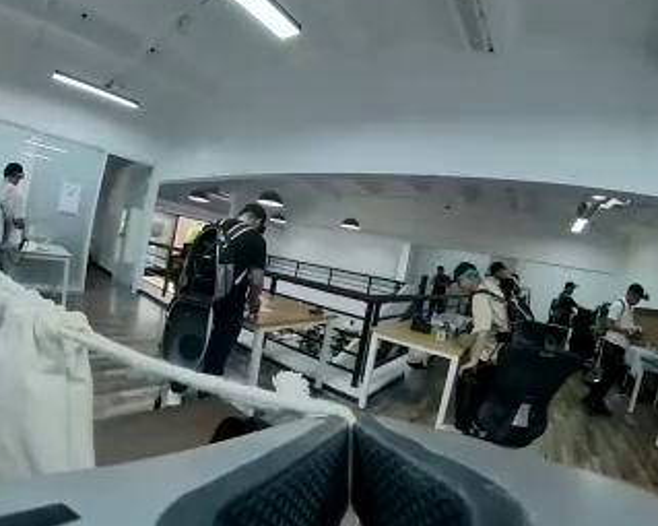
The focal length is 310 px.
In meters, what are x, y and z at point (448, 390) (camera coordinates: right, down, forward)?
(0.905, 0.988, 2.177)

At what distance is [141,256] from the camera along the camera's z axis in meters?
5.02

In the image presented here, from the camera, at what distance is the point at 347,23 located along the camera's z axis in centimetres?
257.8

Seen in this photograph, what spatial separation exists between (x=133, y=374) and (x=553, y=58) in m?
4.36

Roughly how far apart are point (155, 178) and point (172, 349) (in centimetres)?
435.2

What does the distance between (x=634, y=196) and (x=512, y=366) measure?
1.58m

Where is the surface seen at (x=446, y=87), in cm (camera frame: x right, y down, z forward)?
(102.3, -157.1, 243.3)

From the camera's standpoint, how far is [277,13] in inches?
67.11

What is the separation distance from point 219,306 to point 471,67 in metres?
2.80

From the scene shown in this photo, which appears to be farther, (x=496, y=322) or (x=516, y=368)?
(x=496, y=322)

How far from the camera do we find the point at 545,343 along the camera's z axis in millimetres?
1466

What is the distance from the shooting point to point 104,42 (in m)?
3.19

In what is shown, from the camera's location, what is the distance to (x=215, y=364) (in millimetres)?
1959

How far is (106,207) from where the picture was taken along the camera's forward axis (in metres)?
5.80

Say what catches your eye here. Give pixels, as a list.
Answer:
- hanging bag (19, 374)

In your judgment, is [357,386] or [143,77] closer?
[357,386]

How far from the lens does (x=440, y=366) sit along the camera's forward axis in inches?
160.13

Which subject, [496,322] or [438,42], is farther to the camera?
[438,42]
